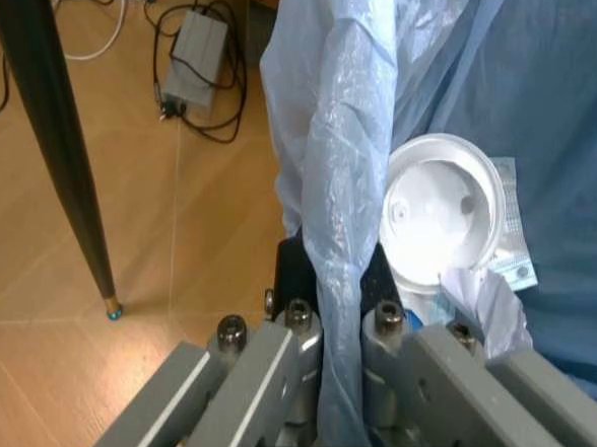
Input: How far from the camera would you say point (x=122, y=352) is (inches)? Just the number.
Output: 29.8
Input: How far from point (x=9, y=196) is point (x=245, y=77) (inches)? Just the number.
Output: 26.5
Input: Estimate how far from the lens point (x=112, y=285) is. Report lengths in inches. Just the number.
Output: 26.5
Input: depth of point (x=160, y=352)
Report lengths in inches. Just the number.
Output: 30.5
